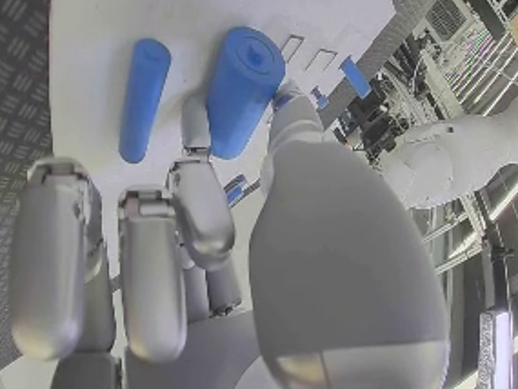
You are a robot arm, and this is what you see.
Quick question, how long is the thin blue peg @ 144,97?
5.0 cm
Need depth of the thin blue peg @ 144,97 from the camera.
8.5 cm
